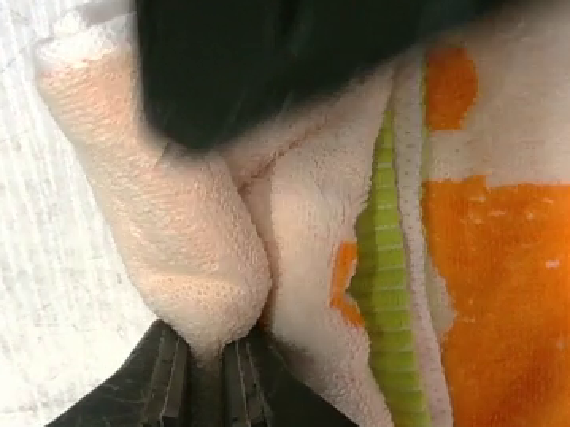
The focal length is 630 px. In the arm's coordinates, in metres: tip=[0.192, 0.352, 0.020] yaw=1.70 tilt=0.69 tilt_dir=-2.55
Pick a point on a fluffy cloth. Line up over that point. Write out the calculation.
Fluffy cloth: at (518, 180)
Where the gripper would land: (218, 306)
Offset right in the image ≈ 0.066 m
Offset up in the image ≈ 0.037 m
Image right, in the arm's axes = (cos(yaw), sin(yaw)) = (cos(1.70), sin(1.70)) = (-0.129, 0.992)
Image up, in the arm's axes = (-sin(yaw), cos(yaw)) = (-0.992, -0.129)
Move = offset right × image right + offset up × image up = 0.066 × (-0.129, 0.992) + 0.037 × (-0.992, -0.129) = (-0.045, 0.061) m
Target = tip + move = (0.192, 0.352) + (-0.045, 0.061) = (0.147, 0.413) m
Length of the move = √((-0.045)² + 0.061²) = 0.076 m
Lined up before the move (within 0.02 m)? 0.076 ≥ 0.02, so no
